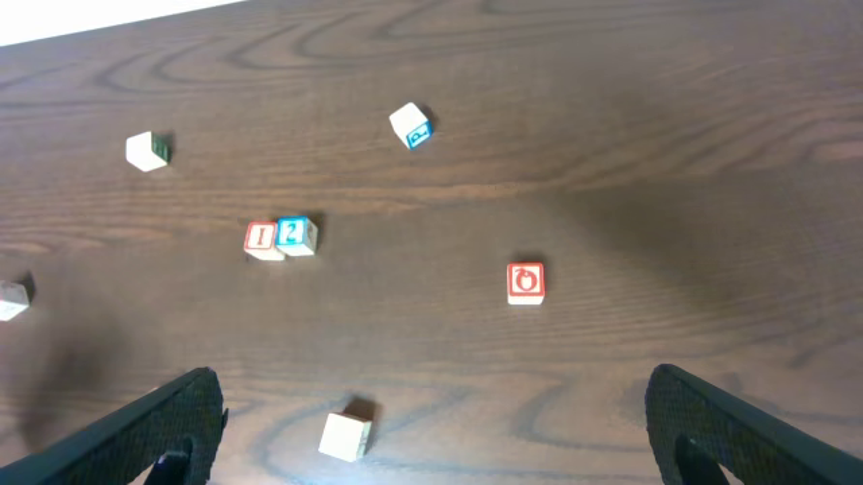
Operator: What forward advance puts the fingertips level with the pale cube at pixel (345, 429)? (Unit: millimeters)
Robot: 189
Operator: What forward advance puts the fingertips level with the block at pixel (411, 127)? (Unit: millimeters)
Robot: 387
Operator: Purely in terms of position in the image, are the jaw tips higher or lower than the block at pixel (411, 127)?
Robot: lower
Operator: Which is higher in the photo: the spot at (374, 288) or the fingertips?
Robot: the spot at (374, 288)
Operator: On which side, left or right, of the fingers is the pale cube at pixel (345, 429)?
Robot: left
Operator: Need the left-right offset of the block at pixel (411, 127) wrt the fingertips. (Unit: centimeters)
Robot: 1.9 to the left
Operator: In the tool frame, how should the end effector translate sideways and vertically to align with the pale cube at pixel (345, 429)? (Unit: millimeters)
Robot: 68 to the left and 218 down
